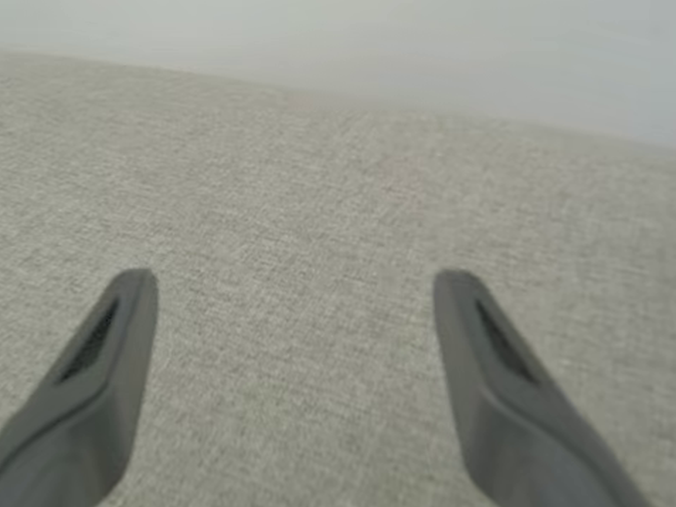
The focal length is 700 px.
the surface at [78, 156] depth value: 256 millimetres
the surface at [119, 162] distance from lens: 252 millimetres
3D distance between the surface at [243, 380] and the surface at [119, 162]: 123 millimetres
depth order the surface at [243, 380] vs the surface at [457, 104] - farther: the surface at [457, 104]
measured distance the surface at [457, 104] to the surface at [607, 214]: 265 millimetres
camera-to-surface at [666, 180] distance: 246 millimetres
